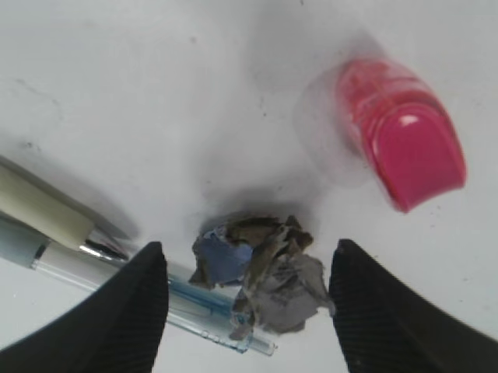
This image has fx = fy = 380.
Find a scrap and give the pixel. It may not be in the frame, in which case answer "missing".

(x=260, y=273)

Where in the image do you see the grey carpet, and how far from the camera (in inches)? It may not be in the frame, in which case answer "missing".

missing

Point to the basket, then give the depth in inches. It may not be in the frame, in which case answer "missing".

missing

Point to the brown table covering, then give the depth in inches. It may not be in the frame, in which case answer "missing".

missing

